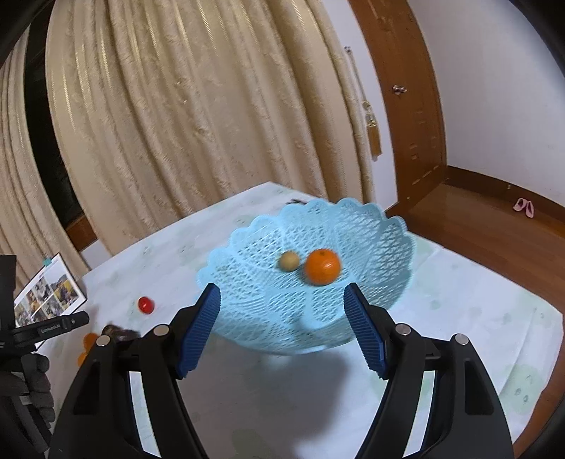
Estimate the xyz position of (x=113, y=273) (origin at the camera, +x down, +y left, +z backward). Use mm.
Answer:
(107, 423, -427)

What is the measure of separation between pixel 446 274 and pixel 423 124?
1769 millimetres

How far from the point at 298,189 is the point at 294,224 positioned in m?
0.644

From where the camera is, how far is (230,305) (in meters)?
0.210

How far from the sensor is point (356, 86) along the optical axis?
37.06 inches

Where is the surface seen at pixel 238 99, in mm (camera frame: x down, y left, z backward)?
(-496, 153, -694)

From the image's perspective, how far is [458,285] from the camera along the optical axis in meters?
0.159

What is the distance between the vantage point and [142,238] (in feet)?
2.271

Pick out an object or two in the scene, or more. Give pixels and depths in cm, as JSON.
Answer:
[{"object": "light blue lattice basket", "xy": [371, 226], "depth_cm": 23.2}, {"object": "small tan fruit", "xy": [290, 261], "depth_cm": 25.1}]

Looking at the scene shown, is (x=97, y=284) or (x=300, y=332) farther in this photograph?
(x=97, y=284)

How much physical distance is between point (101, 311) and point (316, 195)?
86.5cm

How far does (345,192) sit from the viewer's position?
93.4 centimetres

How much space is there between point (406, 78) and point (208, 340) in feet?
6.014

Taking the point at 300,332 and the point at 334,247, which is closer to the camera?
the point at 300,332

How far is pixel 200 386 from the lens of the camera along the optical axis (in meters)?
0.157

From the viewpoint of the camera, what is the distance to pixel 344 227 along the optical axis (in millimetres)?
263

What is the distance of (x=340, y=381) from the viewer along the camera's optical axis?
0.439 feet

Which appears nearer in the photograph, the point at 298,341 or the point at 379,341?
the point at 379,341
